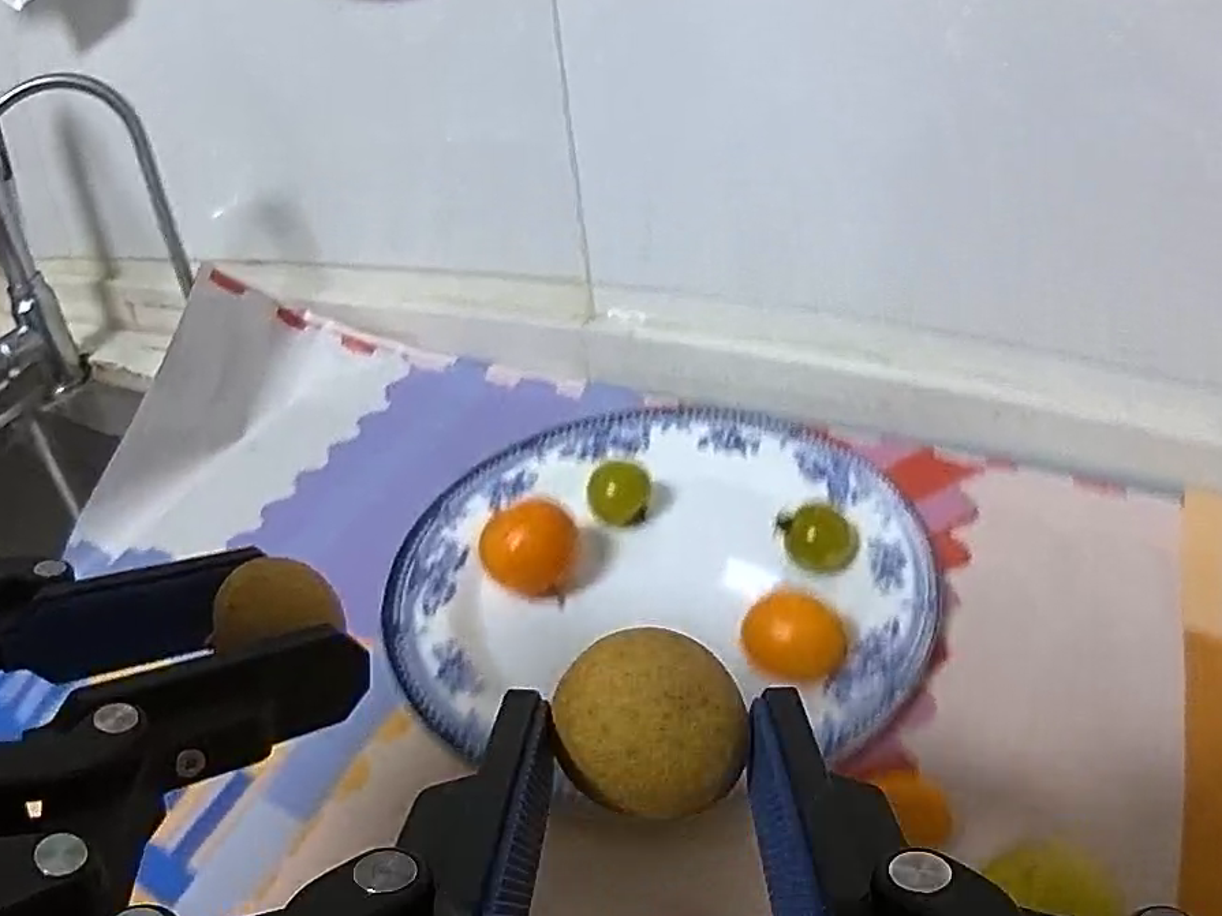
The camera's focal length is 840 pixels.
Query: The yellow-brown round fruit: how wide (mm)? Answer in JSON.
Result: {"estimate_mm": 26}
Query: Of the two, the yellow-brown round fruit and the plate, which is closest to the camera? Answer in JSON.
Result: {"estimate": "yellow-brown round fruit"}
